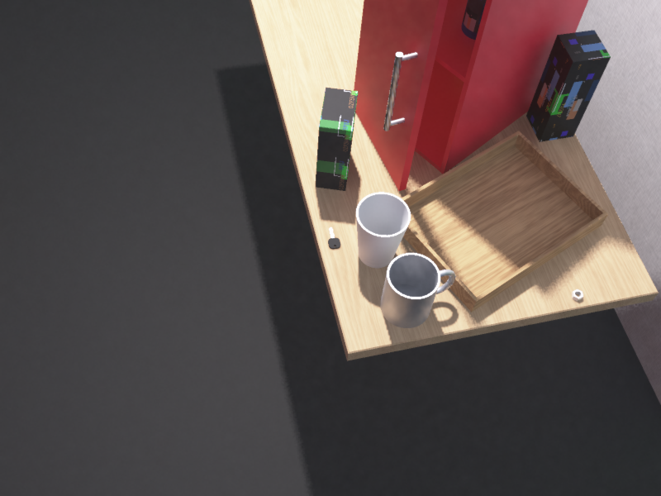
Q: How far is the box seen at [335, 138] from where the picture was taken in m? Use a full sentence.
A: The distance from the camera to the box seen at [335, 138] is 1.32 m.
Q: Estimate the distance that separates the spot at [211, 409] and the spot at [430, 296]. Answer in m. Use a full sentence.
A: A string stretched from the spot at [211, 409] to the spot at [430, 296] would measure 0.93 m.
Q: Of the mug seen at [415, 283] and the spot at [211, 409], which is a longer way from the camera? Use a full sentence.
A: In terms of distance to the camera, between the mug seen at [415, 283] and the spot at [211, 409] the larger belongs to the spot at [211, 409].
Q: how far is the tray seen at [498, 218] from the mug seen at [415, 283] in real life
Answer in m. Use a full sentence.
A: Between the mug seen at [415, 283] and the tray seen at [498, 218], the distance is 0.22 m.
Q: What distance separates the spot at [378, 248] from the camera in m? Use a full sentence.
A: From the lens, the spot at [378, 248] is about 1.28 m away.
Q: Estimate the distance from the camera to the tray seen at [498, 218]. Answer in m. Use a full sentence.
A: The depth of the tray seen at [498, 218] is 1.42 m.
